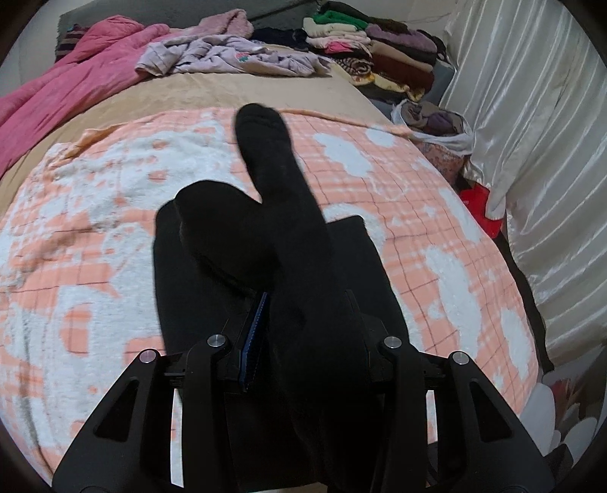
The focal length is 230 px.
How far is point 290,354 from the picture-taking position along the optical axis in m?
0.088

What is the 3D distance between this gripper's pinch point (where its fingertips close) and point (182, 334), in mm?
105

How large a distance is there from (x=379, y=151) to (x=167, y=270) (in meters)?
0.452

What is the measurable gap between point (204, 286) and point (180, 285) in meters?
0.027

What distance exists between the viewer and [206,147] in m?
0.326

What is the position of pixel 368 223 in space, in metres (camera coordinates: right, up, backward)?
(0.089, 0.025, -0.310)

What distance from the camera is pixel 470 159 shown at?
112.5 centimetres

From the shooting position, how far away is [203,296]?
0.535 ft

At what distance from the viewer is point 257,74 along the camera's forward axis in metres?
0.617

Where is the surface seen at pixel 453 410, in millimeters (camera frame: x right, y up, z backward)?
(45, -50, -45)

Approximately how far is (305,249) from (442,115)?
1503 mm

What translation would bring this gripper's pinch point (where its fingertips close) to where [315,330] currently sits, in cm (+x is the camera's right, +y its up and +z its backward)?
(0.5, -0.1, 4.1)

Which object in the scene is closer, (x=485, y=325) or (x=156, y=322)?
(x=156, y=322)

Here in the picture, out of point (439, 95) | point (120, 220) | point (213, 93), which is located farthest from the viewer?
point (439, 95)

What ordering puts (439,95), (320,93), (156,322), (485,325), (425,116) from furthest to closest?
(439,95), (425,116), (320,93), (485,325), (156,322)

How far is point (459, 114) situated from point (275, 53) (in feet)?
4.091

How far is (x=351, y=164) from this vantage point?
1.284 ft

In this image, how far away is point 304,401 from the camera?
0.074 meters

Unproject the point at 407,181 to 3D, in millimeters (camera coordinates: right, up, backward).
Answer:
(200, 117, -409)

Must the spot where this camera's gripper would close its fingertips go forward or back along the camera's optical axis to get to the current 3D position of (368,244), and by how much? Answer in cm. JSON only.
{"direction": "forward", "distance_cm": 11.5}

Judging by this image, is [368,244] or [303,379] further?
[368,244]

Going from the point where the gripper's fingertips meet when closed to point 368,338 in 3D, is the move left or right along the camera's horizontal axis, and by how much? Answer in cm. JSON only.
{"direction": "right", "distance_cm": 2.5}

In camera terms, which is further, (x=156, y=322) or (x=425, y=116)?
(x=425, y=116)

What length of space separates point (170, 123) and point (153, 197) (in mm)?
208

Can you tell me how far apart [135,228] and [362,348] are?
0.269 m

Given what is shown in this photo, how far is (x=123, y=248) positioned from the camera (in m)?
0.205

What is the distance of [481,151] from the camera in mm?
1069
